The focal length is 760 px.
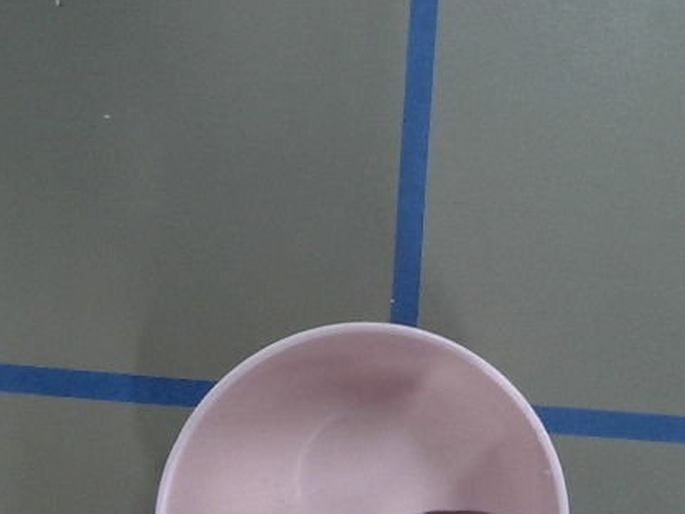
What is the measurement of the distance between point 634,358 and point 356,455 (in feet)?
0.337

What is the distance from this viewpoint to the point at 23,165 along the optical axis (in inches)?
10.85

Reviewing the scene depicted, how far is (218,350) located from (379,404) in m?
0.060

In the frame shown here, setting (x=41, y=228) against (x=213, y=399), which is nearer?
(x=213, y=399)

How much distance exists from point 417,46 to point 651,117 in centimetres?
8.5

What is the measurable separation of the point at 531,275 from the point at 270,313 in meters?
0.091

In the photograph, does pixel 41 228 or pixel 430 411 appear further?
pixel 41 228

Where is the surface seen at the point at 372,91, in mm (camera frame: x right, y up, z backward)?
(11, 57, -267)

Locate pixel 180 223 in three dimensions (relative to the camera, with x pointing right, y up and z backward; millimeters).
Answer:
(-56, 11, -271)

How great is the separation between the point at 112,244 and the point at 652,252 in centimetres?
18.8

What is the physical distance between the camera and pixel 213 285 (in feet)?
0.885

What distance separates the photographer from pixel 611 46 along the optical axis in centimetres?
26.2

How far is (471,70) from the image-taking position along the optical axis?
26.5 cm

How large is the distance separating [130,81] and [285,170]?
0.201 feet

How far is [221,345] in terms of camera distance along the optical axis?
0.882ft

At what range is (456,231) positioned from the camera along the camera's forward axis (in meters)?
0.263

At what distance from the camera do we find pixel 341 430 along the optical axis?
0.259 meters

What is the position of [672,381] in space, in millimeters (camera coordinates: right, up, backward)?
(116, -43, -258)

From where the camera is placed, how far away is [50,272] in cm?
27.4

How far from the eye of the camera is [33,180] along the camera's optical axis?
275 mm

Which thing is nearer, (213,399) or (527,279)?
(213,399)
